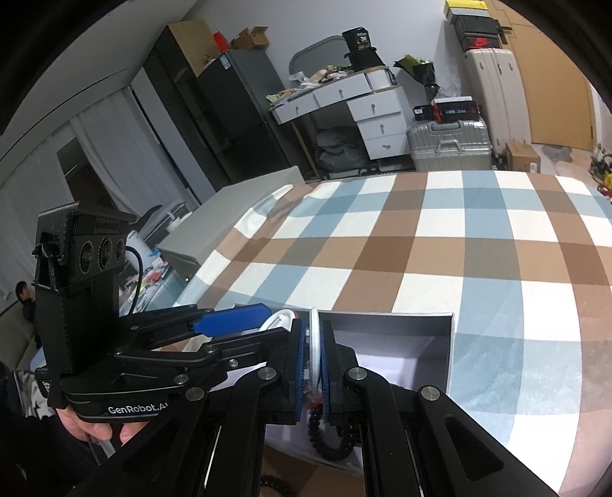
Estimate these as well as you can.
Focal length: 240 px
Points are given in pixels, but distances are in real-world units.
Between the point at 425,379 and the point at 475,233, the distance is 0.18 m.
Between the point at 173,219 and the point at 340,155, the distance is 1.38 m.
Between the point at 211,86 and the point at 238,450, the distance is 2.35 m.
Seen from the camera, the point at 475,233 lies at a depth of 0.23 m.
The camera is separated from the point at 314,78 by 1.32 m.
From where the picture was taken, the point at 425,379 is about 0.15 m away.
